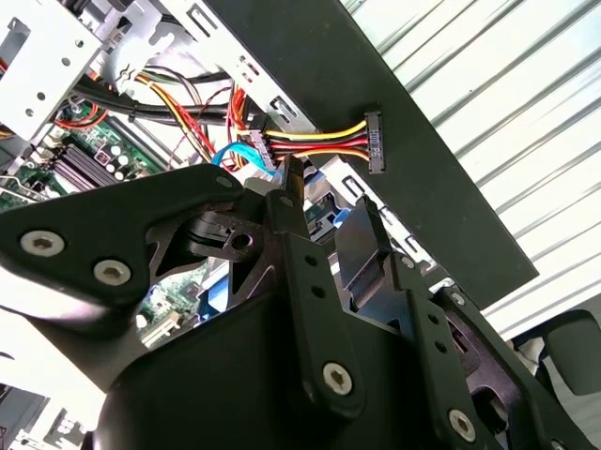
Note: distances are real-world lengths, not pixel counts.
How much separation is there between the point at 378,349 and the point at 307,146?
3.73 inches

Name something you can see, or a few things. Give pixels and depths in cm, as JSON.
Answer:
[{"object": "black plug", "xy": [375, 141], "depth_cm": 14.0}]

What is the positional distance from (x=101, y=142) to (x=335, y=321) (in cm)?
30.8

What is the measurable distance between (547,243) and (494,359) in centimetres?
35.3

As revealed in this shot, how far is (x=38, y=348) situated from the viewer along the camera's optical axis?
0.062 meters

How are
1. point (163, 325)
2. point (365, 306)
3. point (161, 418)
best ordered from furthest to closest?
point (163, 325) → point (365, 306) → point (161, 418)

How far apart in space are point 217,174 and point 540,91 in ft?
1.057

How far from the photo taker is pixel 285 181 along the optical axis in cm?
13.6

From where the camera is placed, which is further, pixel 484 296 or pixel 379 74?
pixel 484 296

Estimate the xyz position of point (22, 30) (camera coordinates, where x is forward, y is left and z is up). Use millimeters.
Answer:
(144, 108, 75)

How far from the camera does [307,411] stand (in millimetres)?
60

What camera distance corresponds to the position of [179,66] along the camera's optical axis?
297 mm

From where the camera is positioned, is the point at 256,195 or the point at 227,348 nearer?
the point at 227,348

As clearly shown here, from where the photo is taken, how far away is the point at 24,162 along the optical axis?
325 mm

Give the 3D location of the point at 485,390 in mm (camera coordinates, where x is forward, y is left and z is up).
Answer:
(104, -53, -48)

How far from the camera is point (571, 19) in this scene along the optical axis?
0.286 metres

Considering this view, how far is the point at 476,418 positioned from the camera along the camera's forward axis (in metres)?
0.073

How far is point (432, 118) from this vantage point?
0.326 m
